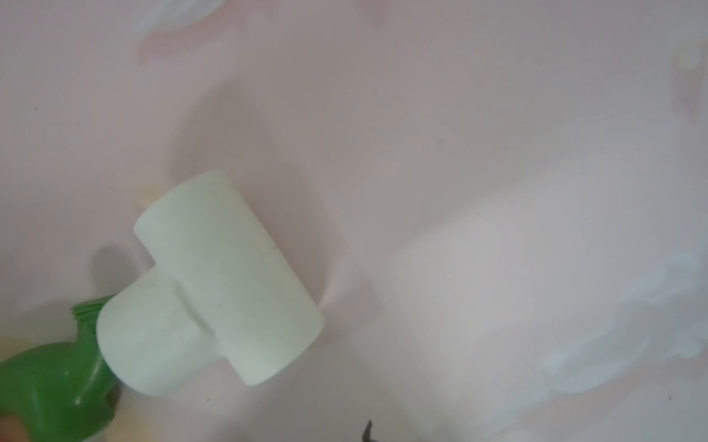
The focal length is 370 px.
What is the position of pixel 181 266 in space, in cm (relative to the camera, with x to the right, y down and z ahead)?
(-5.2, 1.3, 11.0)

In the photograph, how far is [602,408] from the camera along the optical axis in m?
0.140

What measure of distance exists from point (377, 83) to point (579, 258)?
3.88 inches

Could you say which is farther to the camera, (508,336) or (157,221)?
(508,336)

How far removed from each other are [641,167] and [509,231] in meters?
0.051

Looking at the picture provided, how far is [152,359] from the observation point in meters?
0.113

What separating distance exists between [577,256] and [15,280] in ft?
0.760

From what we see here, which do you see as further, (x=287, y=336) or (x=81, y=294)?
(x=81, y=294)

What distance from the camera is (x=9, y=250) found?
0.156m

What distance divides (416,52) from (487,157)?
45 millimetres

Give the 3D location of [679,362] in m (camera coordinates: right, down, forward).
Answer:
(0.126, 0.051, 0.137)

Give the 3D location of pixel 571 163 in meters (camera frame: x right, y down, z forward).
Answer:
(0.081, -0.019, 0.138)

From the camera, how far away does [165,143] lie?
5.89 inches

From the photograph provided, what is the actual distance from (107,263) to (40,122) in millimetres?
59

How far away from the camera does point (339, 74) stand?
0.144m

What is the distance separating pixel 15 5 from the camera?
0.153 meters

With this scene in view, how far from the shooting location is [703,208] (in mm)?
135

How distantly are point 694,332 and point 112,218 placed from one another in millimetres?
233

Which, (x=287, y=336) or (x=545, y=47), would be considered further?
(x=545, y=47)

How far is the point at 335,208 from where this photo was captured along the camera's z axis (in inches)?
5.73

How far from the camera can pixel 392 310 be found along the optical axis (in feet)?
0.476
